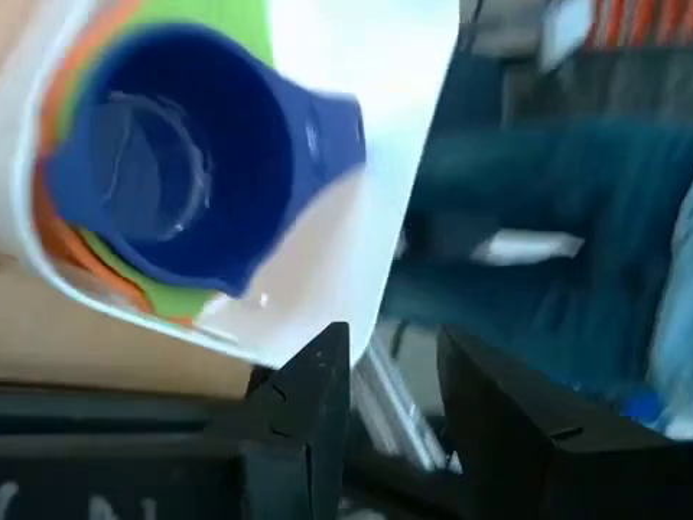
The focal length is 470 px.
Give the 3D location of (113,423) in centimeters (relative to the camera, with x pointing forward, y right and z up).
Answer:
(17.7, -8.9, -6.3)

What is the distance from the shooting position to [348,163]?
0.622 ft

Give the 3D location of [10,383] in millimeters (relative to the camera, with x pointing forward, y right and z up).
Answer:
(159, -116, -42)

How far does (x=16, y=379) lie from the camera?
16.0 centimetres

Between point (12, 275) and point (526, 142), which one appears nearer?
point (12, 275)

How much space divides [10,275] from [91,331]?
0.116 feet

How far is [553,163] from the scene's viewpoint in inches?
26.21

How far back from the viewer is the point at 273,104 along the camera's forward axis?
15.9 centimetres

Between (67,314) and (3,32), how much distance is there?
0.094 metres

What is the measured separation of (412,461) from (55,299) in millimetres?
145

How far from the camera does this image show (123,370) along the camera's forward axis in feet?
0.621

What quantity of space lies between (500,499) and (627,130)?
25.68 inches

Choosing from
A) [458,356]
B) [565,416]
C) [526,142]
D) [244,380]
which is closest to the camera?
[565,416]

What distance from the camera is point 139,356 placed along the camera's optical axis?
0.195 meters

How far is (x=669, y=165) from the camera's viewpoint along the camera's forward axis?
21.79 inches

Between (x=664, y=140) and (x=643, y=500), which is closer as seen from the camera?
(x=643, y=500)

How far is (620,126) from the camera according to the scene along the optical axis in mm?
601
